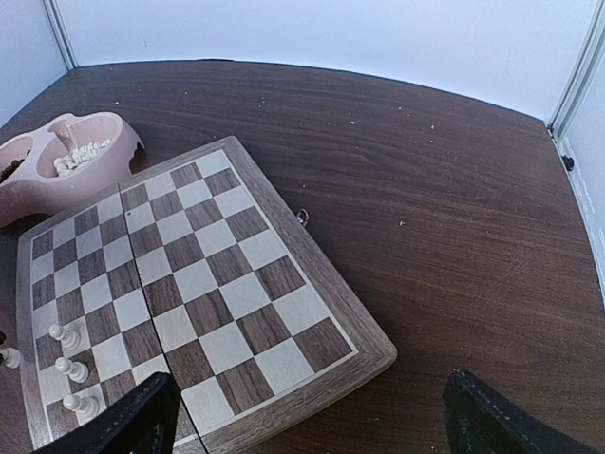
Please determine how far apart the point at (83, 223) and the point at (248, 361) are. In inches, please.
8.8 inches
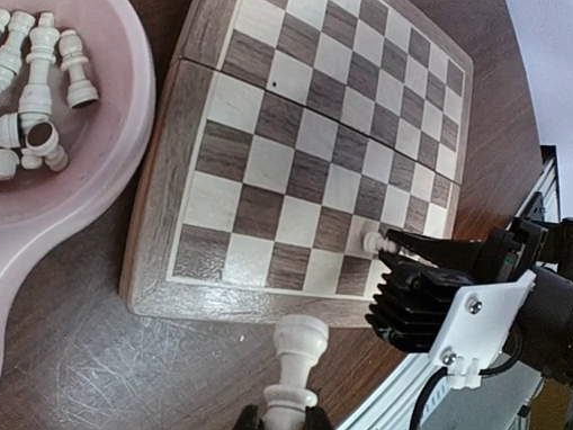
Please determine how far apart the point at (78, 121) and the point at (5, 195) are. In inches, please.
2.2 inches
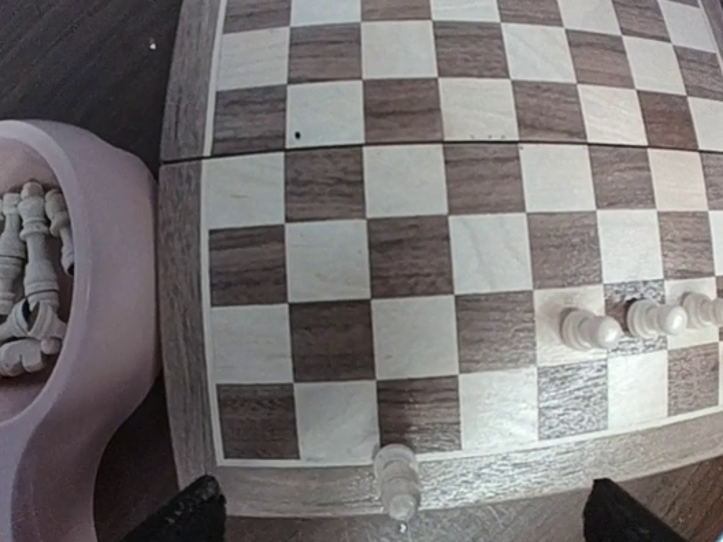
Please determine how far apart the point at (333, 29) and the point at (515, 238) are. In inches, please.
4.6 inches
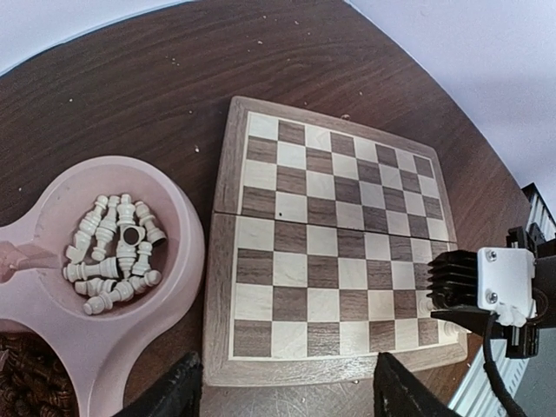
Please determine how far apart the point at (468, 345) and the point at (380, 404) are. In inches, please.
12.6 inches
